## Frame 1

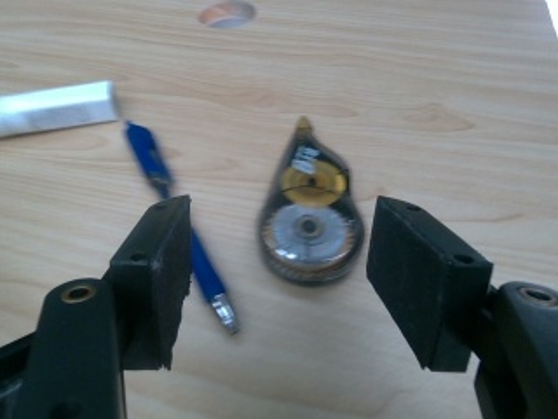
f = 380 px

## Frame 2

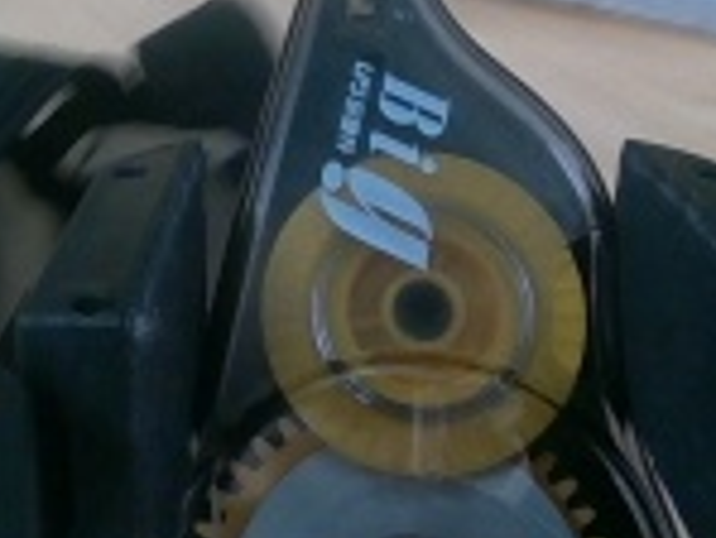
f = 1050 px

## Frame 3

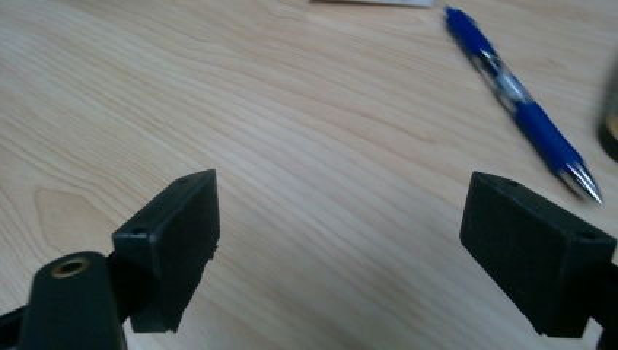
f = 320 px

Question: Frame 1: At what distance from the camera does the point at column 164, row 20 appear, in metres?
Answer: 0.313

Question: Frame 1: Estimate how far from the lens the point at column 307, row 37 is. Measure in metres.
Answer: 0.293

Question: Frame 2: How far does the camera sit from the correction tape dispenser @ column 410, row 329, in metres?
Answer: 0.094

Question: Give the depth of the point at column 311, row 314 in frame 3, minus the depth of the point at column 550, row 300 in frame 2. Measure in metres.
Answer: 0.021

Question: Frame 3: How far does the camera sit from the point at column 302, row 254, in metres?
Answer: 0.130

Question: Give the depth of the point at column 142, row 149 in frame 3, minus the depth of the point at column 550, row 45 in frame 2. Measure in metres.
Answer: -0.119

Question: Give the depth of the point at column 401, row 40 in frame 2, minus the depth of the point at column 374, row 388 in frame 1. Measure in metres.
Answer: -0.048

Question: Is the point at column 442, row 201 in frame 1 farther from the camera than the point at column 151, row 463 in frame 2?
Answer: Yes

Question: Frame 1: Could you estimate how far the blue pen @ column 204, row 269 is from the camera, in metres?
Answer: 0.165

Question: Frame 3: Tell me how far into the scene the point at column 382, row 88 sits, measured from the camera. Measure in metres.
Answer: 0.181

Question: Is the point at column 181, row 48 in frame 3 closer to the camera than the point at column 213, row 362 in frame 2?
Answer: No

